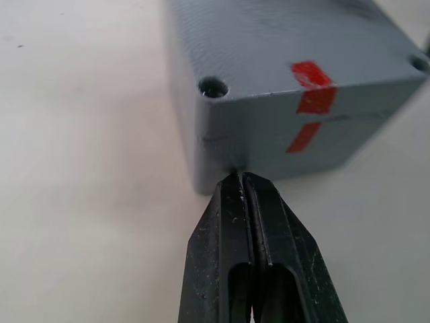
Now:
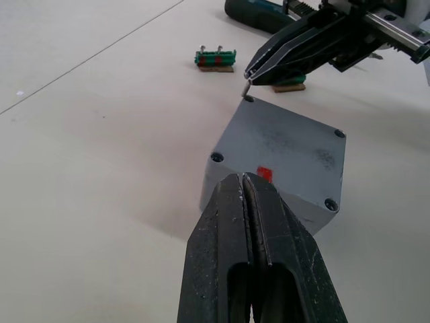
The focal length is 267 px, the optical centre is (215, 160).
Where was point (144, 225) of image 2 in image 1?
[96, 202]
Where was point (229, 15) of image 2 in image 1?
out of view
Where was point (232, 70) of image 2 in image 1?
out of view
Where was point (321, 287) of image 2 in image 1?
on the gripper
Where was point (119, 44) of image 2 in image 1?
out of view
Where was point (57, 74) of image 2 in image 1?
out of view
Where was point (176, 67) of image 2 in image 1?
out of view
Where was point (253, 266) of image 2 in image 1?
on the gripper
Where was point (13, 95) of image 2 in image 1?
out of view
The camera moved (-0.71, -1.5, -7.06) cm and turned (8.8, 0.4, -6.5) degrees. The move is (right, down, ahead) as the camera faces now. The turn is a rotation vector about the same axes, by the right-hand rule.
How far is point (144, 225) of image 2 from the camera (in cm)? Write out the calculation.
Match in image 1: (96, 202)
Lens distortion: small
With the camera's turn undone = (96, 202) rotated by (-8.8, -0.4, 6.5) degrees = (83, 231)
Shift in x = 83 − 144 = -61 px
Pixels from centre = 83 − 215 = -132 px
Depth = (focal length × move right − pixels from centre × move ahead) ÷ shift = (267 × (-0.71) − (-132) × (-7.06)) ÷ (-61) = (-189.57 − 931.92) ÷ (-61) = -1121.49 ÷ (-61) = 18.4 cm
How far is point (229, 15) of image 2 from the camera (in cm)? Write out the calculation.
Match in image 1: out of view, so can't triangulate
Depth ≈ 39.7 cm
